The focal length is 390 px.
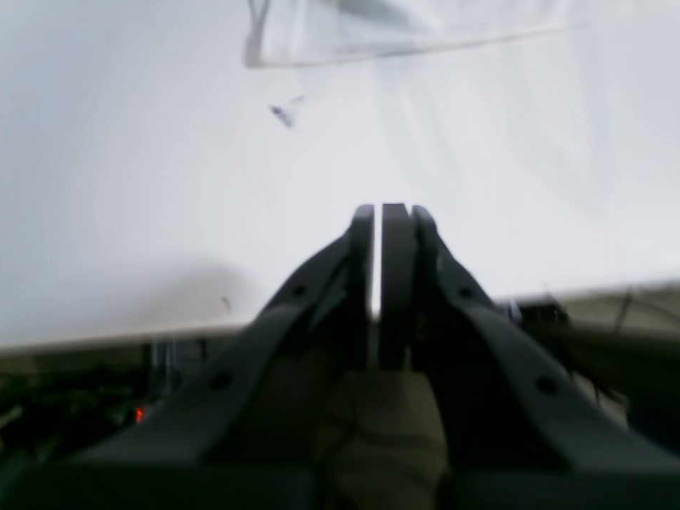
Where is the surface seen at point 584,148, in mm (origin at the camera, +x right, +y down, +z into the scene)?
(117, -51, 172)

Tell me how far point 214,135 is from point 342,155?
0.068 metres

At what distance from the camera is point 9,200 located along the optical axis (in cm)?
22.6

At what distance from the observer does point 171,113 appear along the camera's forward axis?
0.214 m

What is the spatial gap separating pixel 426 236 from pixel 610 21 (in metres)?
0.177

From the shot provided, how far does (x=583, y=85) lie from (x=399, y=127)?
9.3 cm

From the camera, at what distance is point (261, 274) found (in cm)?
19.3

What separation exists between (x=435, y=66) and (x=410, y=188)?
6.5 centimetres

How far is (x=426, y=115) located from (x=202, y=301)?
144mm

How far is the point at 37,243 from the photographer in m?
0.219

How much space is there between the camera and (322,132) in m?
0.197

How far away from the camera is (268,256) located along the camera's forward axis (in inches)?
7.63

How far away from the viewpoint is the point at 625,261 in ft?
0.533

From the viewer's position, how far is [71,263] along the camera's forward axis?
21.4 cm

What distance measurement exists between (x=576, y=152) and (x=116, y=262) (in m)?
0.234

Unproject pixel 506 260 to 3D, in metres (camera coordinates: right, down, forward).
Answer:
(0.078, 0.002, 0.173)

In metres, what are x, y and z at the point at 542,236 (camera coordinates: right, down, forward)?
(0.095, -0.009, 0.171)

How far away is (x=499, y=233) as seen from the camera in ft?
0.574
